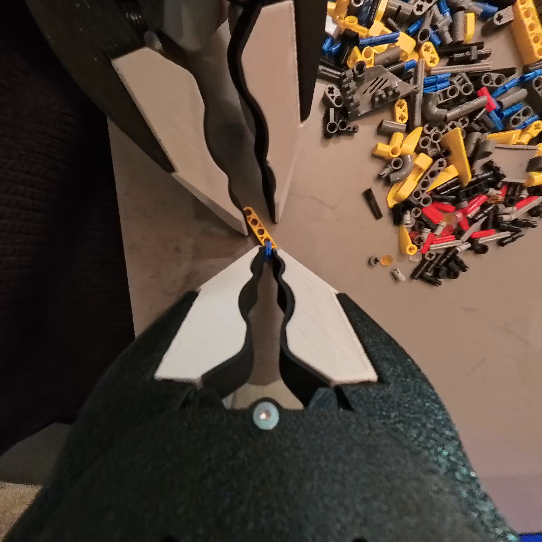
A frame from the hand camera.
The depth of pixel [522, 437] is 19.9 centimetres.
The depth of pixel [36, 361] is 14.4 centimetres.
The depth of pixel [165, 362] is 6.8 centimetres.
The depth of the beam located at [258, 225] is 16.4 centimetres.
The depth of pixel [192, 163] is 10.7 centimetres.
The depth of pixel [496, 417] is 19.6 centimetres.
